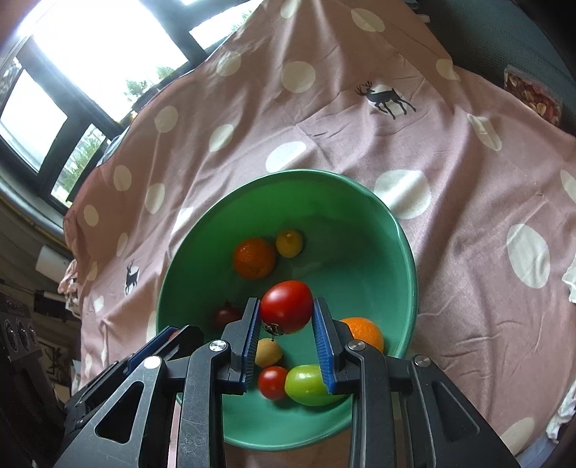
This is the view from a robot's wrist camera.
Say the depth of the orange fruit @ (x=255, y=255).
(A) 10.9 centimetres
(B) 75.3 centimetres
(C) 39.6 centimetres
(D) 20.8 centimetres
D
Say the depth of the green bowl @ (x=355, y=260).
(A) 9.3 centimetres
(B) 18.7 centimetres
B
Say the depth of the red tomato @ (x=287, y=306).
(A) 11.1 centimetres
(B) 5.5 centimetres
A
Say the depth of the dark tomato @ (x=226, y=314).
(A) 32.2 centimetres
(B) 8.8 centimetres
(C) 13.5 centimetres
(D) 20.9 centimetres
D
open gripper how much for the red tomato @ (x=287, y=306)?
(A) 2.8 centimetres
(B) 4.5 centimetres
A
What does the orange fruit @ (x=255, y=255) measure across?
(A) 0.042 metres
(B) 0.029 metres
A
